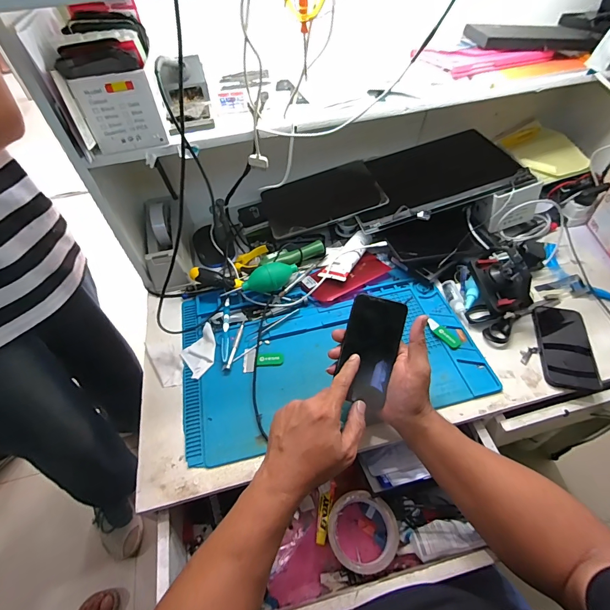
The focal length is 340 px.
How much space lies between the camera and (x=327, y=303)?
0.64 m

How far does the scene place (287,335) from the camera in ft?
2.00

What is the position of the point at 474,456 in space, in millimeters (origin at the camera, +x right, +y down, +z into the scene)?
(201, 179, 408)

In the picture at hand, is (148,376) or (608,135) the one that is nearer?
(148,376)

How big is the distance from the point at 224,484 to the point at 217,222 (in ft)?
1.49

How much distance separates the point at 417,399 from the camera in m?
0.42

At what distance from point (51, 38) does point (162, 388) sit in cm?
51.2

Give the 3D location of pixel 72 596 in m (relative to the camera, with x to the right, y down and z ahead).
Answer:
(-0.727, 0.911, 1.078)

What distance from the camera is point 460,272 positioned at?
0.68 m

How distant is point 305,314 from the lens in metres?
0.63

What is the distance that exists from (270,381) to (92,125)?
0.44 metres

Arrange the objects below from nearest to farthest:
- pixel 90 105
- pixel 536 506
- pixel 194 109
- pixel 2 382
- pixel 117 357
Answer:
1. pixel 536 506
2. pixel 90 105
3. pixel 194 109
4. pixel 2 382
5. pixel 117 357

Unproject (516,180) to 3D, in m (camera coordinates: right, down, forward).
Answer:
(0.415, -0.245, 0.678)

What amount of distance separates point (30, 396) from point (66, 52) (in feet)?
2.06

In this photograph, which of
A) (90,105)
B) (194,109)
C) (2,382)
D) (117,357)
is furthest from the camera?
(117,357)

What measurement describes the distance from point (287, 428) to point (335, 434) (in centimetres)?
5.6

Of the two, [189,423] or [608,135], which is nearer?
[189,423]

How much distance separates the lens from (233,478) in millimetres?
472

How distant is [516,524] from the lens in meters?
0.38

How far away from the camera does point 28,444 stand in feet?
2.48

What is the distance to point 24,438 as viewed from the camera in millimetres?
744

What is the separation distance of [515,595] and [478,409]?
11.27 inches

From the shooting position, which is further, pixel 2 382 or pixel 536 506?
pixel 2 382
